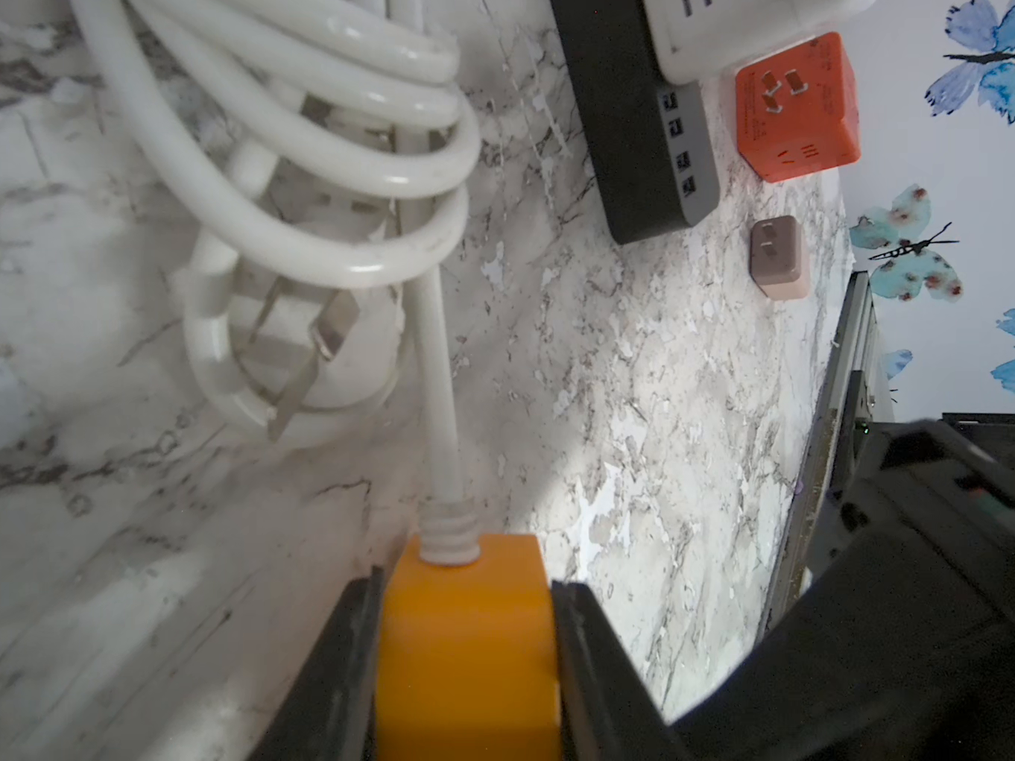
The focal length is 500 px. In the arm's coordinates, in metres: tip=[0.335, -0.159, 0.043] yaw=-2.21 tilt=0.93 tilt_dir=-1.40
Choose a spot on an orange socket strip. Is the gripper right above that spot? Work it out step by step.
Orange socket strip: at (466, 640)
Where the gripper would land: (367, 565)
Gap right in the image ~ -0.013 m (as if seen from straight overhead; perspective puts the point's pixel right of the landing spot)
Gap up in the image ~ 0.002 m
Image right, in the arm's axes = (cos(yaw), sin(yaw)) = (cos(-2.21), sin(-2.21)) = (-0.597, -0.803)
Image up, in the arm's axes = (-sin(yaw), cos(yaw)) = (0.803, -0.597)
Move = gap right * image right + gap up * image up = -0.013 * (-0.597, -0.803) + 0.002 * (0.803, -0.597) = (0.009, 0.009) m
Target = tip + move = (0.335, -0.159) + (0.009, 0.009) = (0.344, -0.150) m
Length of the move = sqrt(0.009**2 + 0.009**2) = 0.013 m
Lined up (within 0.02 m)? 0.013 < 0.02, so yes
